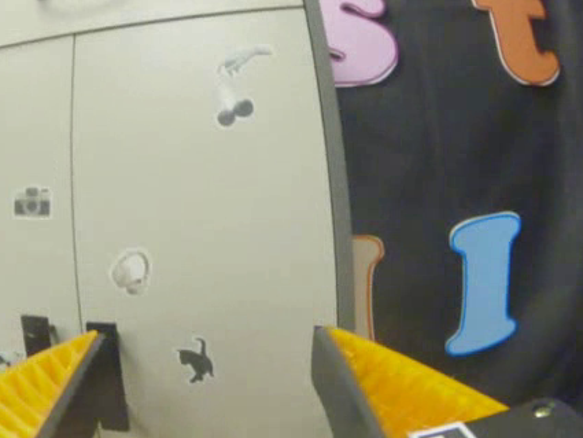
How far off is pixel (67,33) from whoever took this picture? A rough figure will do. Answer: 40 centimetres
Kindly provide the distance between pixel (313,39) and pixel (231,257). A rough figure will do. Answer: 26 centimetres
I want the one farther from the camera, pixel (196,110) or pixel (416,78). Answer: pixel (416,78)
